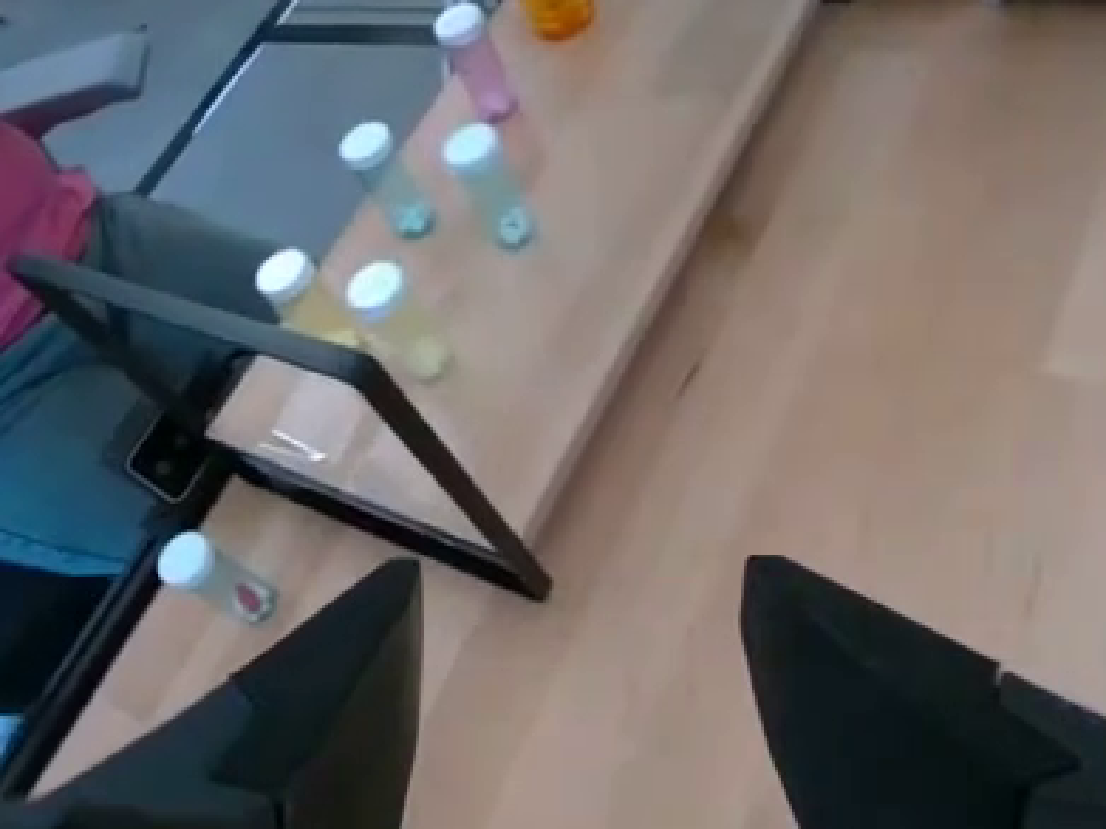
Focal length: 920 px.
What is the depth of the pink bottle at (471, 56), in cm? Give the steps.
Actual span ≈ 6.5 cm
Endpoints: (452, 6), (496, 119)
Span in pixels = √((496 − 452)² + (119 − 6)²) = 121 px
Depth = focal length × actual span ÷ span in pixels = 920 × 6.5 ÷ 121 = 49.4 cm
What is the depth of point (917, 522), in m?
0.37
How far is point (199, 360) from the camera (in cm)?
53.6
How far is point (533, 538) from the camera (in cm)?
39.2
